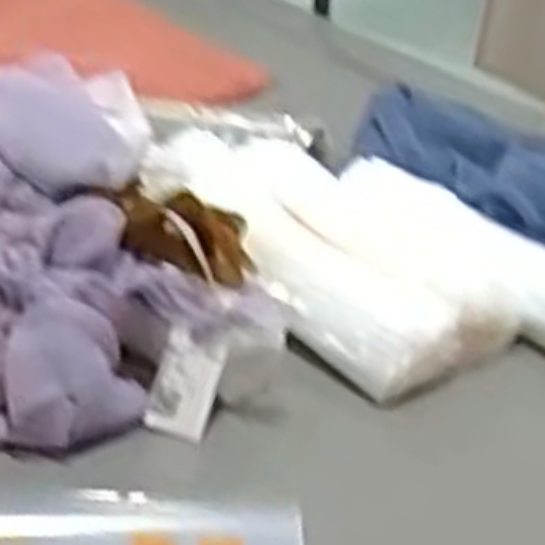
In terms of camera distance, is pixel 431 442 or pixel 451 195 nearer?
pixel 431 442

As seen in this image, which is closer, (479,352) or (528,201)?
(479,352)

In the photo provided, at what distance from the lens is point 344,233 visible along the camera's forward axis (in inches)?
37.59

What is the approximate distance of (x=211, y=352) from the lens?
0.820 m

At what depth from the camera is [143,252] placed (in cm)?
82.9

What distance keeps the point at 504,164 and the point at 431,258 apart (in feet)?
0.695

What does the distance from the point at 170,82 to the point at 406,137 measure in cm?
35.4

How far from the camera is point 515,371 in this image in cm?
94.3

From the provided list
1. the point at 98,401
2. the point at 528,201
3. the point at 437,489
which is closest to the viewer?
the point at 98,401

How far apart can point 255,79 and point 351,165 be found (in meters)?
0.402

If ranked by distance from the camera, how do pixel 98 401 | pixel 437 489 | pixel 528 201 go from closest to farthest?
1. pixel 98 401
2. pixel 437 489
3. pixel 528 201

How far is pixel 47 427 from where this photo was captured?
30.02 inches

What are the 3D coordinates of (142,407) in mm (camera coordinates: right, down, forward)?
(-89, 92, 816)

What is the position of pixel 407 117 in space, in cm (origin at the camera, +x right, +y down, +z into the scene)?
(13.1, -15.0, 118.7)

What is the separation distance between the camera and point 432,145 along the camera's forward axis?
114.5 cm

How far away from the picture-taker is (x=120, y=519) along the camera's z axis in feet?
2.445

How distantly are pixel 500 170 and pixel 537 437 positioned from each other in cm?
28.3

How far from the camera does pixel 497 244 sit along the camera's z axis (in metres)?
0.969

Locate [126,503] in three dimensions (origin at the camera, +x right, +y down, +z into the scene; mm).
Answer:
(-93, 148, 760)

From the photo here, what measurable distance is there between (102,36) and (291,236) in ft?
2.098

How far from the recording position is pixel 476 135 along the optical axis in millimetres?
1157

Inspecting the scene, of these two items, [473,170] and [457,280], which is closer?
[457,280]

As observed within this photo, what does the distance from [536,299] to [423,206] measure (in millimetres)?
149
